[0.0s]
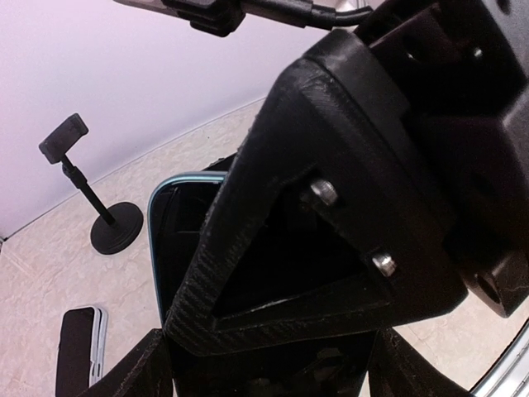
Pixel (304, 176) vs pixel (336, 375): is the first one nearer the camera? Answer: Yes
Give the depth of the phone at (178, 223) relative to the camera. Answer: About 8.0 cm
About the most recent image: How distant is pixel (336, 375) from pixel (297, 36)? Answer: About 76.0 cm
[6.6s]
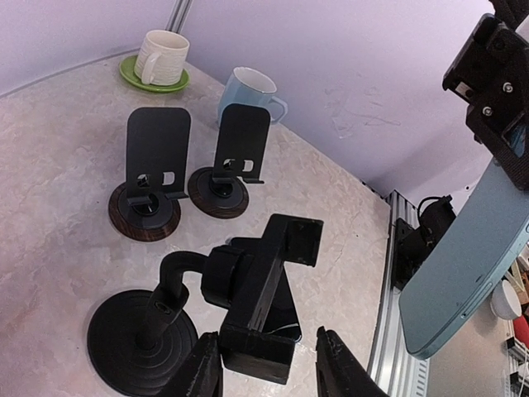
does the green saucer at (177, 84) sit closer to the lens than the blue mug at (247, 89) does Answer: No
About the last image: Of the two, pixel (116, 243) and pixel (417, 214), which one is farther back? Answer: Pixel (417, 214)
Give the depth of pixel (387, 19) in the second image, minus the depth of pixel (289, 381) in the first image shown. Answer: 41.9 cm
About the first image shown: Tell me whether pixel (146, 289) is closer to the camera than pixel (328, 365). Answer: No
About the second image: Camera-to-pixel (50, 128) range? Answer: About 34.6 cm
